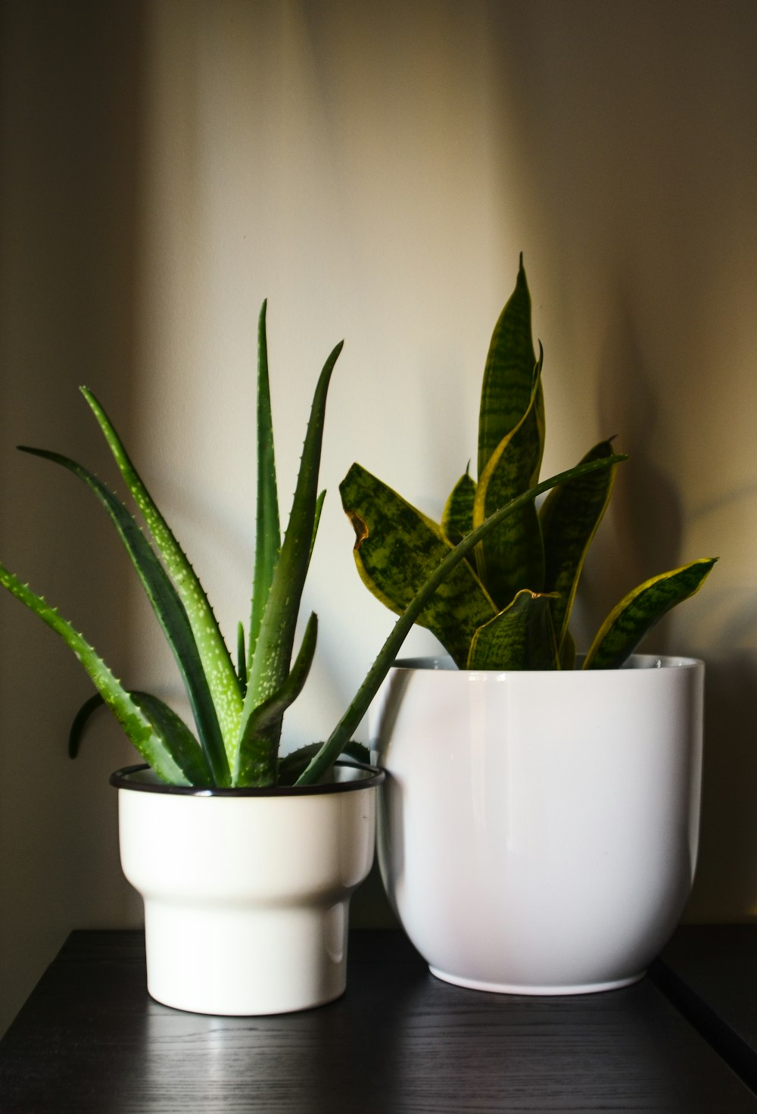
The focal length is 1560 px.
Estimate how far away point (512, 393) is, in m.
0.916
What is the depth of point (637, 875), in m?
0.831
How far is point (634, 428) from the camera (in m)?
1.021
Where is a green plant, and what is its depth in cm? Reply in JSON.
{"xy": [523, 547], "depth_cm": 87.7}
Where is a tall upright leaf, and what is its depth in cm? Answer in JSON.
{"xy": [291, 570], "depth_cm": 79.7}
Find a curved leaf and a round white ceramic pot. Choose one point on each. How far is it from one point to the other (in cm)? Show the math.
Curved leaf: pixel (184, 587), depth ≈ 84.5 cm
Round white ceramic pot: pixel (540, 819), depth ≈ 82.5 cm
Difference across the image ≈ 22.7 cm
Depth difference = 84.5 − 82.5 = 2.0 cm
Total distance = √(difference across the image² + depth difference²) = √(22.7² + 2.0²) = 22.8 cm
